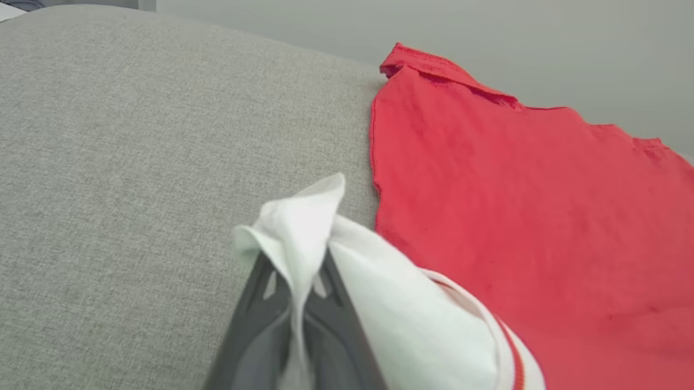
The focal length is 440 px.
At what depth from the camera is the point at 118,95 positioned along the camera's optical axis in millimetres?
286

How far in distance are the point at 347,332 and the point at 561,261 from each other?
24.4 centimetres

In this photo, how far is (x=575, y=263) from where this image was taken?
28.2 centimetres

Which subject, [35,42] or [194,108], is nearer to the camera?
[194,108]

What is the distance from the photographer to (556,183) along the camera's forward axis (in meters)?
0.347

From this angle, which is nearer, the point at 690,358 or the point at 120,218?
the point at 120,218

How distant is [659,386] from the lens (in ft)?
0.775

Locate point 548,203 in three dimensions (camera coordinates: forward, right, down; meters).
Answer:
(0.321, 0.138, 0.006)

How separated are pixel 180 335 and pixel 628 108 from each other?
29.61 inches

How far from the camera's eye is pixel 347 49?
68.6 centimetres

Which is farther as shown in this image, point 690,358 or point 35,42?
point 35,42

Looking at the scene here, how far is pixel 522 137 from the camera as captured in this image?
387 mm

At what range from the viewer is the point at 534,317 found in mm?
239

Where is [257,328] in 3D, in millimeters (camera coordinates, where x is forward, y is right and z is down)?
(72, -15, 23)

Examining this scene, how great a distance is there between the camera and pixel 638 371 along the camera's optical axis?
9.36 inches

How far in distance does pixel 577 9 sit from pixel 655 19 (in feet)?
0.331

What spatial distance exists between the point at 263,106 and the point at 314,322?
0.877 feet

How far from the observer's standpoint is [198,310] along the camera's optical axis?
18.8 cm

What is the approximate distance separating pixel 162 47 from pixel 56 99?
0.115 m

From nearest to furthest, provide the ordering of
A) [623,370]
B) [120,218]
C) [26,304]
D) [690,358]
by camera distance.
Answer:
[26,304] → [120,218] → [623,370] → [690,358]

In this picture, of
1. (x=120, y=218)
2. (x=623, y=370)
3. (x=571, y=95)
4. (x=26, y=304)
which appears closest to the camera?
(x=26, y=304)

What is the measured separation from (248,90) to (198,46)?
90mm

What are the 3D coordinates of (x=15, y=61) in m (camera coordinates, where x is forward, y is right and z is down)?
(0.294, -0.252, -0.104)
